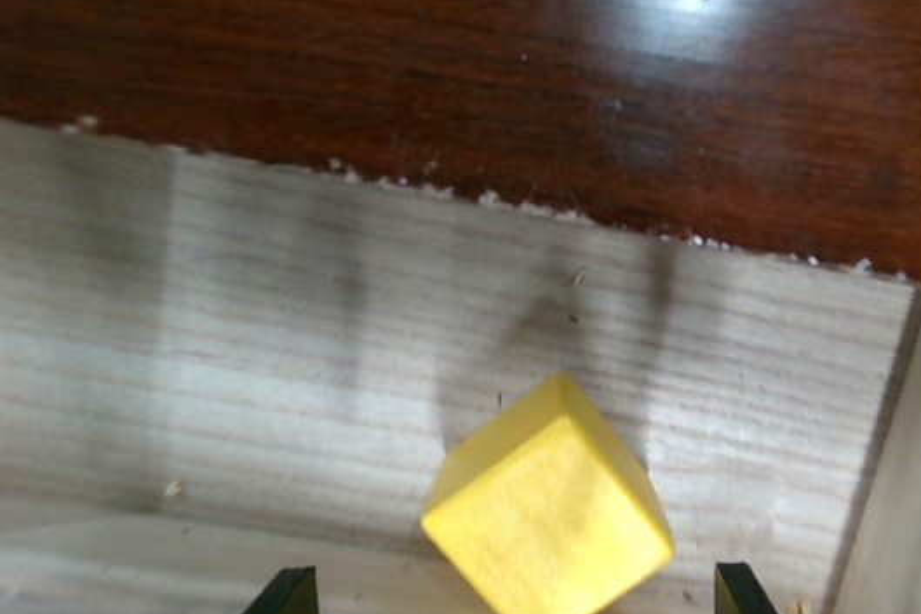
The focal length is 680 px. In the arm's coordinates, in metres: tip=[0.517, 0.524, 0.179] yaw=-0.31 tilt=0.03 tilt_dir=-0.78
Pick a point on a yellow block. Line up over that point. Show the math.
Yellow block: at (549, 508)
Where the gripper would land: (517, 561)
Gap right in the picture ≈ 0.008 m
Gap up in the picture ≈ 0.015 m
Picture right, in the arm's axes = (cos(yaw), sin(yaw)) = (cos(-0.31), sin(-0.31)) = (0.952, -0.305)
Picture up, in the arm's axes = (-sin(yaw), cos(yaw)) = (0.305, 0.952)
Move = gap right * picture right + gap up * picture up = 0.008 * (0.952, -0.305) + 0.015 * (0.305, 0.952) = (0.012, 0.012) m
New position = tip + move = (0.517, 0.524) + (0.012, 0.012) = (0.529, 0.536) m
Distance to move = sqrt(0.012^2 + 0.012^2) = 0.017 m
Lined up before the move (within 0.02 m)? 0.017 < 0.02, so yes
